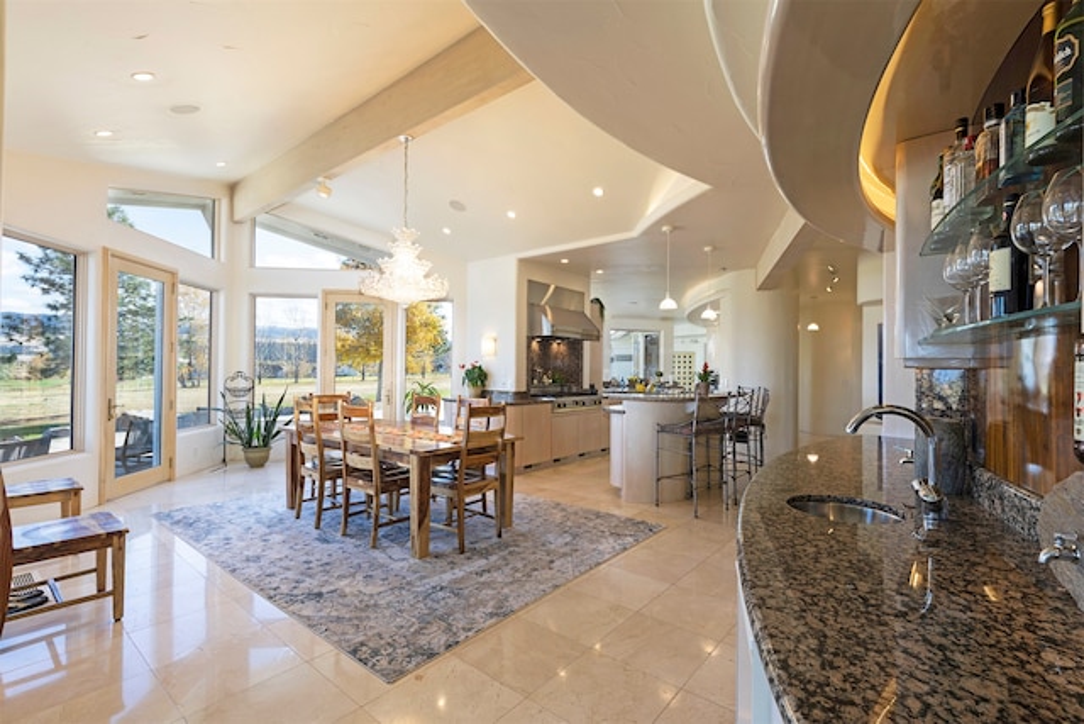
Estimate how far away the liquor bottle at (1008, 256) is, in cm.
110.5
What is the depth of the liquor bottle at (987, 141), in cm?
119.5
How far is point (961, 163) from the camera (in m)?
1.347
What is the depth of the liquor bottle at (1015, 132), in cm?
108.0
